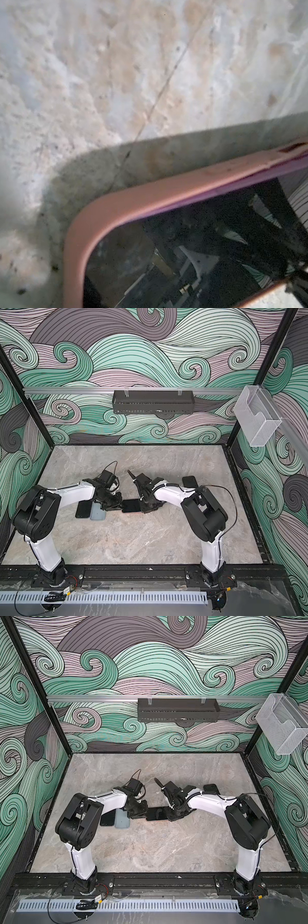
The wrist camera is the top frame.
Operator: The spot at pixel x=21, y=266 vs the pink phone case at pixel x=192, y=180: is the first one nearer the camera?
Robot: yes
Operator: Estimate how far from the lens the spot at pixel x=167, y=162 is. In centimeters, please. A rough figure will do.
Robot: roughly 10 centimeters
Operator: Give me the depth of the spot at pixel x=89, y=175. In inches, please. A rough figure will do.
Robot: roughly 3 inches
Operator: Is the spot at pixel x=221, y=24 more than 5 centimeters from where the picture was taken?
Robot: yes
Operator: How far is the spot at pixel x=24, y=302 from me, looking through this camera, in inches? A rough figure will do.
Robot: roughly 3 inches
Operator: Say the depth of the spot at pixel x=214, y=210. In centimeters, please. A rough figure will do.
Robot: roughly 10 centimeters
